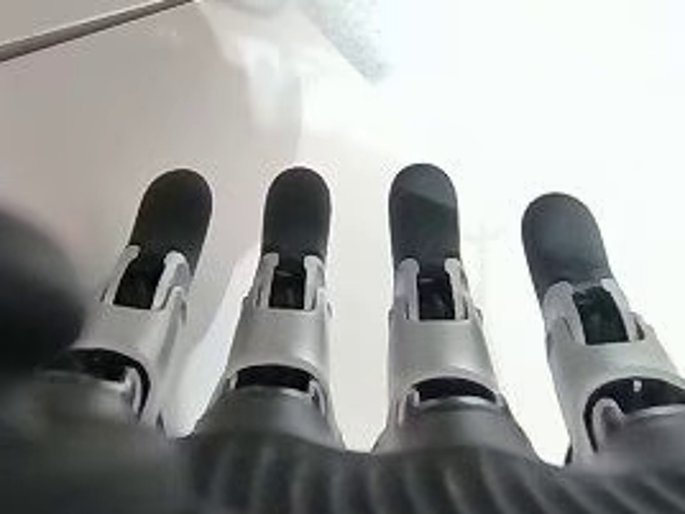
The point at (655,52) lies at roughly 542 mm from the camera.
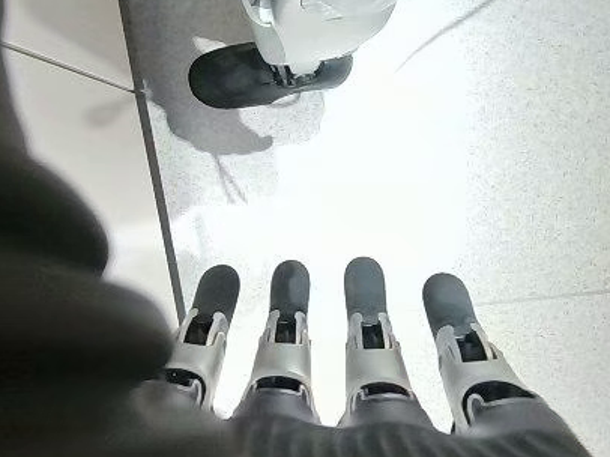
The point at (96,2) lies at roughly 375 mm from the camera.
